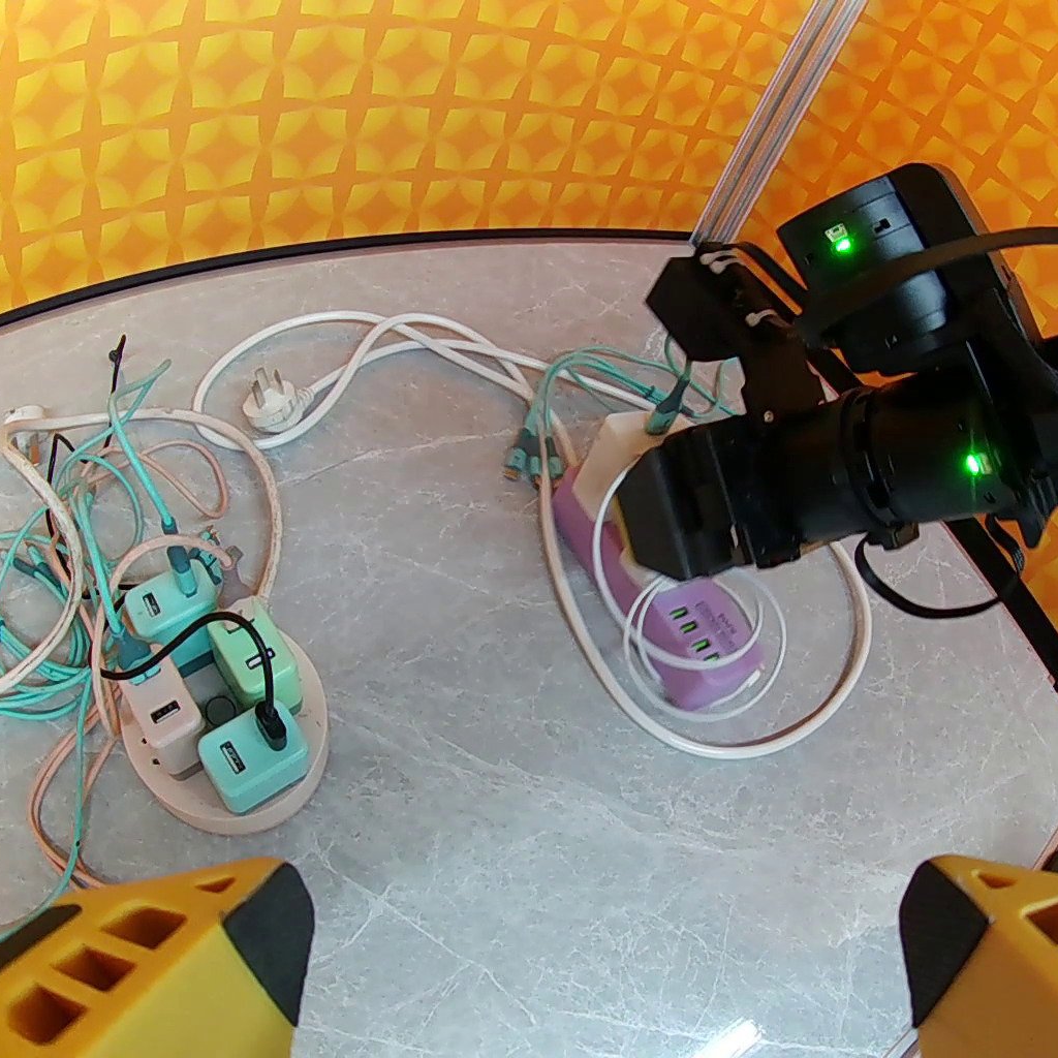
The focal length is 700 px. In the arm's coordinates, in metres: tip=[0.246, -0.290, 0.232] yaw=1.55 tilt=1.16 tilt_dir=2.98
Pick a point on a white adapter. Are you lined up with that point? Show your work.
White adapter: pixel (162, 707)
Spot straight below the gripper: (396, 956)
Error right in the image ≈ -0.105 m
Error up in the image ≈ 0.072 m
Image right, in the arm's axes = (cos(yaw), sin(yaw)) = (cos(1.55), sin(1.55)) = (0.021, 1.000)
Image up, in the arm's axes = (-sin(yaw), cos(yaw)) = (-1.000, 0.021)
Move = error right × image right + error up × image up = -0.105 × (0.021, 1.000) + 0.072 × (-1.000, 0.021) = (-0.074, -0.103) m
Goal = tip + move = (0.246, -0.290) + (-0.074, -0.103) = (0.172, -0.393) m
Length of the move = √((-0.074)² + (-0.103)²) = 0.127 m
Lined up (within 0.02 m)? 0.127 ≥ 0.02, so no
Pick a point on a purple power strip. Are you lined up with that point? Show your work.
Purple power strip: pixel (691, 619)
Spot straight below the gripper: (396, 956)
Error right in the image ≈ 0.140 m
Error up in the image ≈ 0.181 m
Image right, in the arm's axes = (cos(yaw), sin(yaw)) = (cos(1.55), sin(1.55)) = (0.021, 1.000)
Image up, in the arm's axes = (-sin(yaw), cos(yaw)) = (-1.000, 0.021)
Move = error right × image right + error up × image up = 0.140 × (0.021, 1.000) + 0.181 × (-1.000, 0.021) = (-0.178, 0.144) m
Goal = tip + move = (0.246, -0.290) + (-0.178, 0.144) = (0.068, -0.146) m
Length of the move = √((-0.178)² + 0.144²) = 0.229 m
Lined up (within 0.02 m)? 0.229 ≥ 0.02, so no
